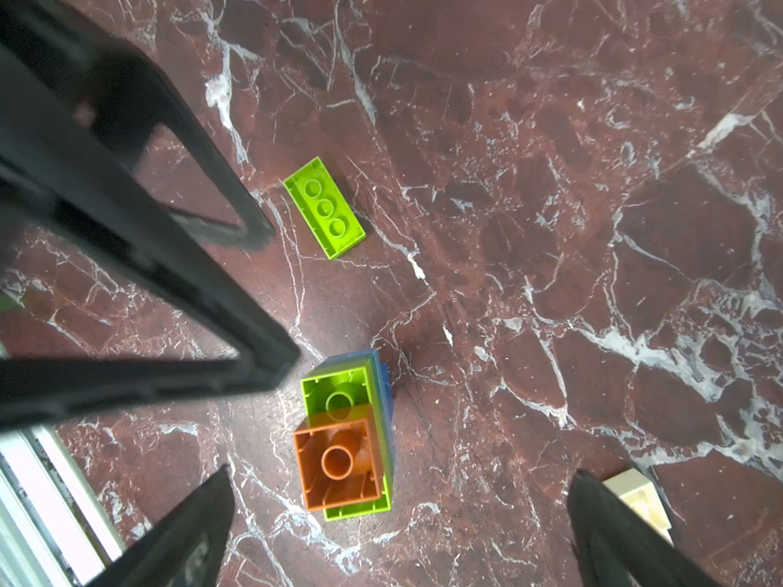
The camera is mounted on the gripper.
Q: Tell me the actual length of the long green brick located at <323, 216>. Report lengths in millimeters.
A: 66
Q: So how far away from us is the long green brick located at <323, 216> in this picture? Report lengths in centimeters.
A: 24.7
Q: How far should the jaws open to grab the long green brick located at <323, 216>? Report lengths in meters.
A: 0.032
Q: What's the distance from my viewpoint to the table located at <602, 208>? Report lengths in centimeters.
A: 25.2
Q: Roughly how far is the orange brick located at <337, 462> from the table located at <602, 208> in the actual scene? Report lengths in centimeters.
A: 24.4
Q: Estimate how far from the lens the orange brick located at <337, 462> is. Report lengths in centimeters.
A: 14.3
